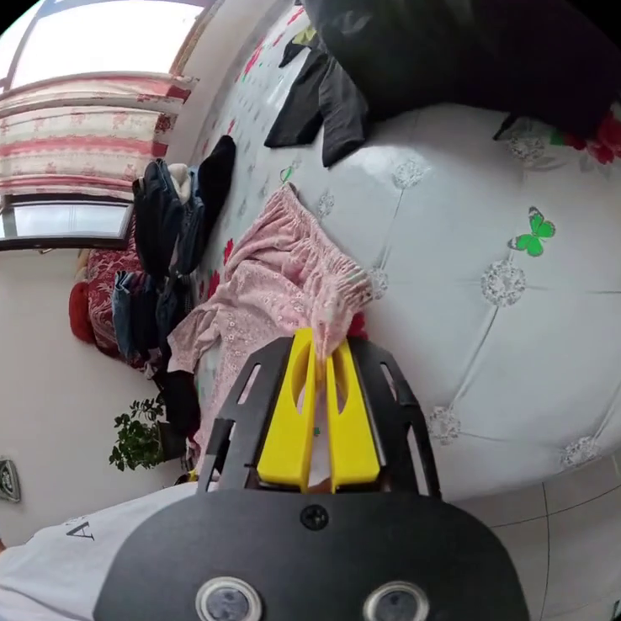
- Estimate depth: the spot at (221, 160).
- 652 mm
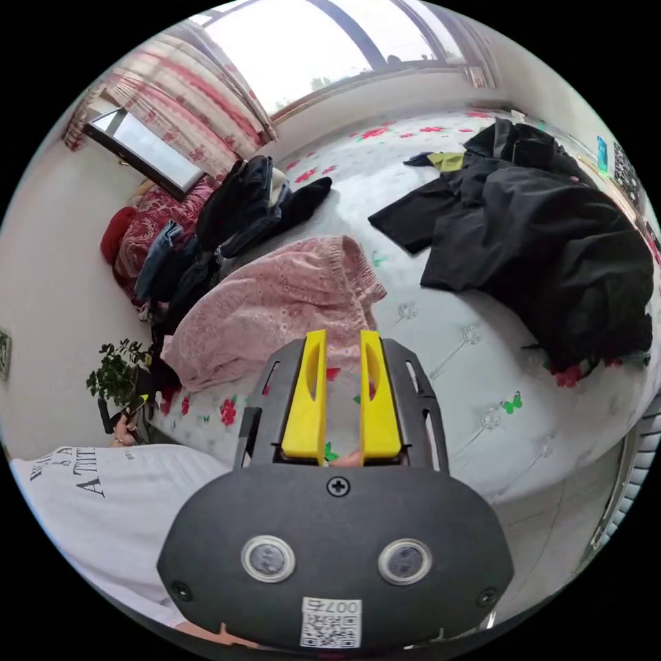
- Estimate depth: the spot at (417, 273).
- 361 mm
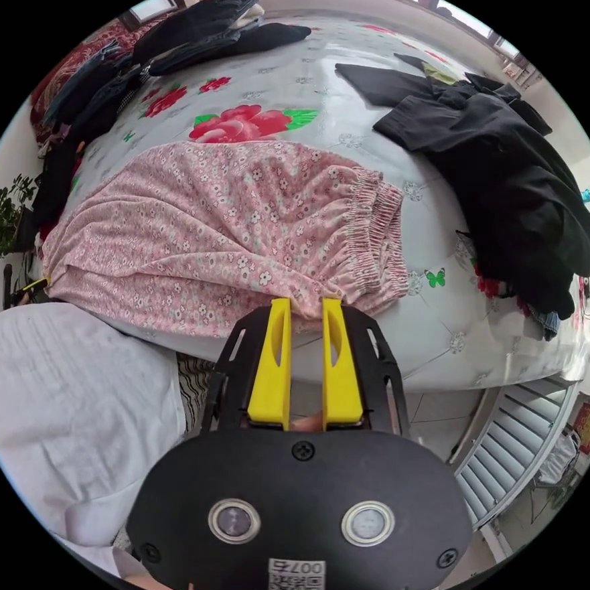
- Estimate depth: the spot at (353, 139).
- 232 mm
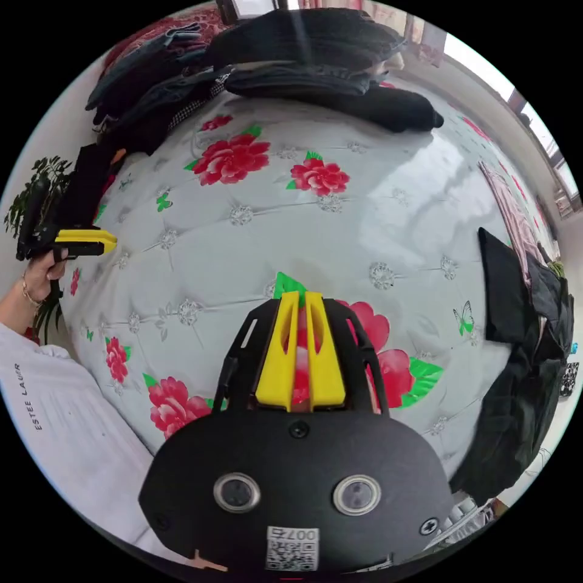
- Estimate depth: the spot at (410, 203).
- 196 mm
